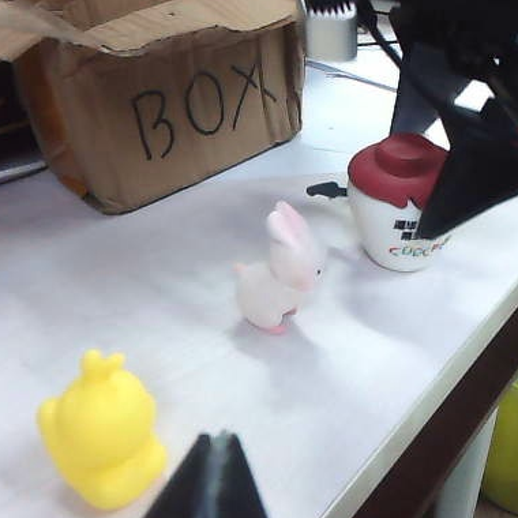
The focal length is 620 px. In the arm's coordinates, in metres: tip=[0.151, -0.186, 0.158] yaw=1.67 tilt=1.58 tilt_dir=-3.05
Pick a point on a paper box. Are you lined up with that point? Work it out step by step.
Paper box: pixel (143, 25)
Spot straight below the gripper: below the picture
Offset right in the picture ≈ -0.068 m
Offset up in the picture ≈ 0.286 m
Picture right, in the arm's axes = (cos(yaw), sin(yaw)) = (cos(1.67), sin(1.67)) = (-0.099, 0.995)
Picture up, in the arm's axes = (-sin(yaw), cos(yaw)) = (-0.995, -0.099)
Move = offset right × picture right + offset up × picture up = -0.068 × (-0.099, 0.995) + 0.286 × (-0.995, -0.099) = (-0.278, -0.096) m
New position = tip + move = (0.151, -0.186) + (-0.278, -0.096) = (-0.127, -0.282) m
Length of the move = √((-0.278)² + (-0.096)²) = 0.294 m
Lined up (within 0.02 m)? 0.294 ≥ 0.02, so no
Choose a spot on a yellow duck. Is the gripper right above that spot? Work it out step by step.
Yellow duck: pixel (108, 454)
Spot straight below the gripper: below the picture
Offset right in the picture ≈ -0.061 m
Offset up in the picture ≈ 0.093 m
Picture right, in the arm's axes = (cos(yaw), sin(yaw)) = (cos(1.67), sin(1.67)) = (-0.099, 0.995)
Picture up, in the arm's axes = (-sin(yaw), cos(yaw)) = (-0.995, -0.099)
Move = offset right × picture right + offset up × picture up = -0.061 × (-0.099, 0.995) + 0.093 × (-0.995, -0.099) = (-0.086, -0.070) m
New position = tip + move = (0.151, -0.186) + (-0.086, -0.070) = (0.065, -0.256) m
Length of the move = √((-0.086)² + (-0.070)²) = 0.111 m
Lined up (within 0.02 m)? 0.111 ≥ 0.02, so no
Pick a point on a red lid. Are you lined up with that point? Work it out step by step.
Red lid: pixel (395, 171)
Spot straight below the gripper: below the picture
Offset right in the picture ≈ 0.065 m
Offset up in the picture ≈ 0.230 m
Picture right, in the arm's axes = (cos(yaw), sin(yaw)) = (cos(1.67), sin(1.67)) = (-0.099, 0.995)
Picture up, in the arm's axes = (-sin(yaw), cos(yaw)) = (-0.995, -0.099)
Move = offset right × picture right + offset up × picture up = 0.065 × (-0.099, 0.995) + 0.230 × (-0.995, -0.099) = (-0.235, 0.042) m
New position = tip + move = (0.151, -0.186) + (-0.235, 0.042) = (-0.084, -0.144) m
Length of the move = √((-0.235)² + 0.042²) = 0.239 m
Lined up (within 0.02 m)? 0.239 ≥ 0.02, so no
